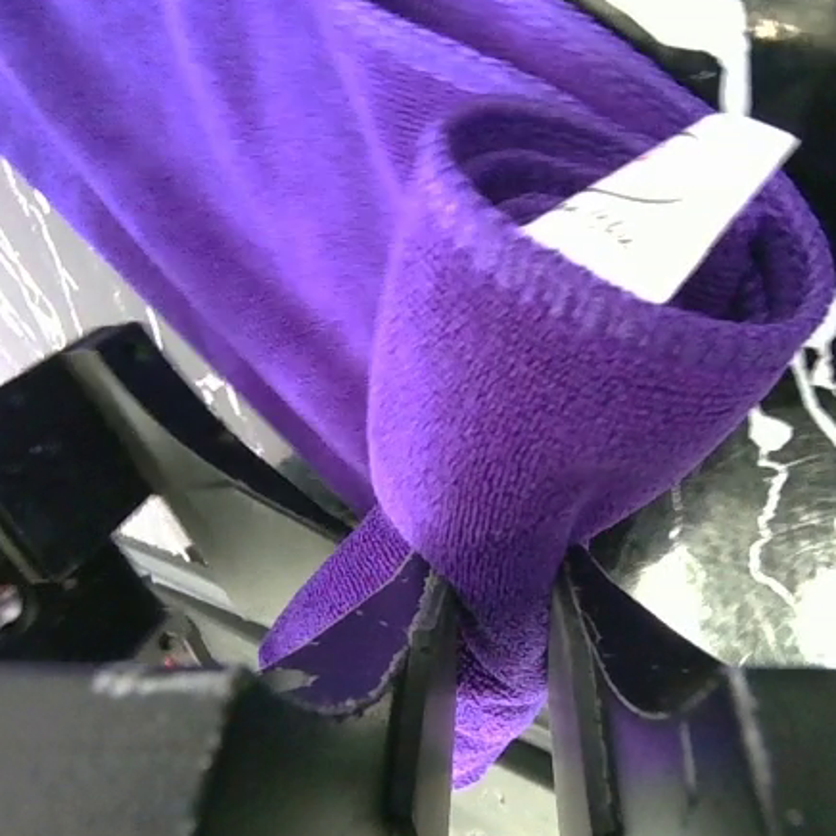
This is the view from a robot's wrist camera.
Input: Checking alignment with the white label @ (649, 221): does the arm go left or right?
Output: Right
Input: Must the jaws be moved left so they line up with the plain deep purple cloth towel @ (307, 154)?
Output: Yes
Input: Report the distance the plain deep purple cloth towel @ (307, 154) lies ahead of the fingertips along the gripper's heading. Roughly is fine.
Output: 3 inches
